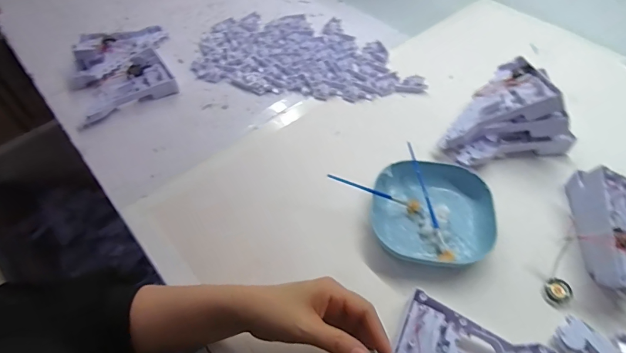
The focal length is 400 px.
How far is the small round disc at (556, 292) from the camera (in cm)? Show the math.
Edges: (543, 291), (572, 291)
True span parallel to the image plane ≈ 3.1 cm
Apparent span = 572 - 543 = 29 px
Distance = focal length · true span / apparent span = 400 · 3.1 / 29 = 42.8 cm
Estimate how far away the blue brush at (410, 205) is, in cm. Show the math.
Edges: (328, 177), (420, 206)
True span parallel to the image plane ≈ 12.0 cm
Apparent span = √((420 - 328)² + (206 - 177)²) = 96 px
Distance = focal length · true span / apparent span = 400 · 12.0 / 96 = 50.0 cm
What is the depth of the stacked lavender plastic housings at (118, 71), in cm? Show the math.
Edges: (71, 86), (166, 66)
True span parallel to the image plane ≈ 17.2 cm
Apparent span = √((166 - 71)² + (86 - 66)²) = 97 px
Distance = focal length · true span / apparent span = 400 · 17.2 / 97 = 70.9 cm
